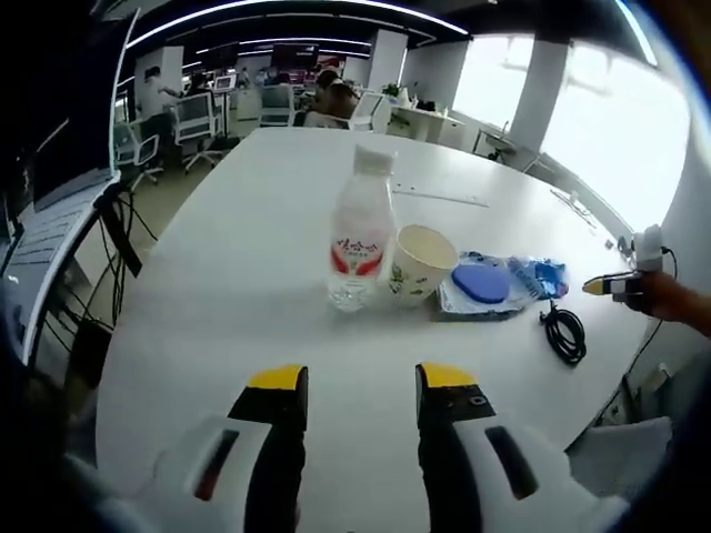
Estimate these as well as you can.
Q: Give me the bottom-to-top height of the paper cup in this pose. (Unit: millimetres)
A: 79
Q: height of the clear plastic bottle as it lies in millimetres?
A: 168
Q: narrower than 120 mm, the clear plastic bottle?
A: yep
